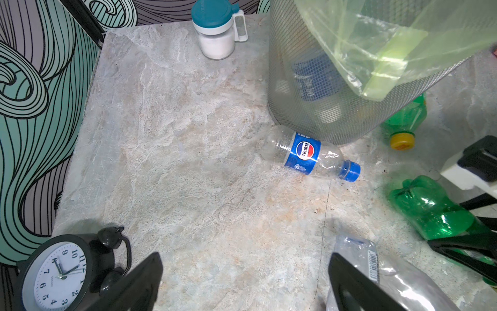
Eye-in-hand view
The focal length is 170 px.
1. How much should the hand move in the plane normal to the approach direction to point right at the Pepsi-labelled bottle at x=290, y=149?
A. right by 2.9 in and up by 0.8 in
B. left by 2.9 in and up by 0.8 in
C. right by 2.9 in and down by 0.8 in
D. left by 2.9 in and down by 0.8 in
C
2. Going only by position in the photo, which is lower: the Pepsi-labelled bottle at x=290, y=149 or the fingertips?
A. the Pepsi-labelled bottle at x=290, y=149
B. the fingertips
B
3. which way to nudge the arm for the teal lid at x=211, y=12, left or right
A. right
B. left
B
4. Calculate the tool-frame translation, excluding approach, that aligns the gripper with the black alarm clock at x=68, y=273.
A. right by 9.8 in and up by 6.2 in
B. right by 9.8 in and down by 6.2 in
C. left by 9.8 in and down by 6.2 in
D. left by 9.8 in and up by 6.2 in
C
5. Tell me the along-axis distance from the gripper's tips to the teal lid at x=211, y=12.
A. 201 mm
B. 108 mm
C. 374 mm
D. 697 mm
C
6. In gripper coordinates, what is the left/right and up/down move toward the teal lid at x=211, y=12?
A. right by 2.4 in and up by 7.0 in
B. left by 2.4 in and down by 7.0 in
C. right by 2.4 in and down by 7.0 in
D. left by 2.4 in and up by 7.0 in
D
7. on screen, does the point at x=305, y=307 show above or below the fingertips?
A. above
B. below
B
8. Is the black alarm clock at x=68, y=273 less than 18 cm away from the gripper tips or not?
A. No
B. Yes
A
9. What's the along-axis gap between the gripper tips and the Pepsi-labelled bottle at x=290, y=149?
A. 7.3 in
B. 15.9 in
A
